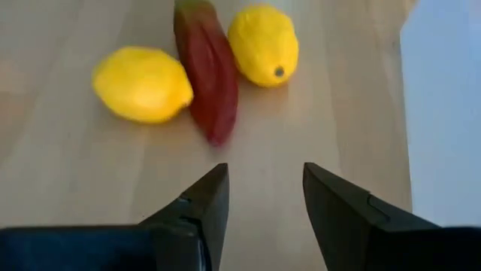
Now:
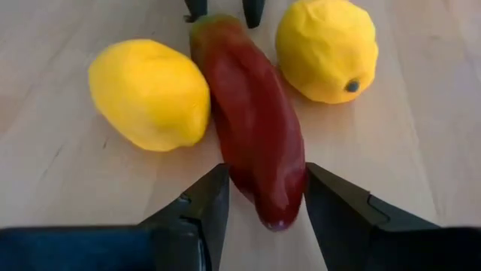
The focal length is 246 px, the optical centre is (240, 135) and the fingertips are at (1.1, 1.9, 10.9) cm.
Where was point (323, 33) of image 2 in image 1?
[257, 35]
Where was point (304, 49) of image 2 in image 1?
[243, 47]
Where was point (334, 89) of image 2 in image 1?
[266, 75]
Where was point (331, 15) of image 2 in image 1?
[262, 22]
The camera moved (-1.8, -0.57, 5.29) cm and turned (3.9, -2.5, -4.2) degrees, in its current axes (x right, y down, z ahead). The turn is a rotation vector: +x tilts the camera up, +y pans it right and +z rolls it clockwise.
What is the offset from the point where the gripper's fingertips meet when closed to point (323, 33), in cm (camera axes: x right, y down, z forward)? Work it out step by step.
Match in image 1: (257, 35)
Lens distortion: small
Without the rotation = (257, 35) rotated by (-3.9, 2.5, 4.2) degrees = (274, 55)
Parallax in x = 274 - 323 = -49 px
Pixels from centre = 274 - 240 = 34 px
Depth = (focal length · move right - pixels from centre · move ahead) / parallax = (246 · (-1.8) - 34 · 5.29) / (-49) = (-442.8 - 179.86) / (-49) = -622.66 / (-49) = 12.7 cm
Right of the camera = (x - centre x) · depth / focal length = (323 - 240) · 12.7 / 246 = 4.3 cm
Down from the camera = (y - centre y) · depth / focal length = (33 - 135) · 12.7 / 246 = -5.3 cm
From the fingertips = (right, down, depth) - fingertips = (4.3, -5.3, 12.7) - (1.1, 1.9, 10.9) = (3.2, -7.2, 1.8) cm
If I closed now, would that point be between the fingertips? no
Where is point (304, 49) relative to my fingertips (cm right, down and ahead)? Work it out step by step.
Match in image 1: (243, 47)
Lens distortion: small
Without the rotation = (243, 47) rotated by (-3.9, 2.5, 4.2) degrees = (259, 66)
Parallax in x = 259 - 304 = -45 px
Pixels from centre = 259 - 240 = 19 px
Depth = (focal length · move right - pixels from centre · move ahead) / parallax = (246 · (-1.8) - 19 · 5.29) / (-45) = (-442.8 - 100.51) / (-45) = -543.31 / (-45) = 12.1 cm
Right of the camera = (x - centre x) · depth / focal length = (304 - 240) · 12.1 / 246 = 3.1 cm
Down from the camera = (y - centre y) · depth / focal length = (49 - 135) · 12.1 / 246 = -4.2 cm
From the fingertips = (right, down, depth) - fingertips = (3.1, -4.2, 12.1) - (1.1, 1.9, 10.9) = (2.0, -6.1, 1.2) cm
If I closed now, would that point be between the fingertips? no
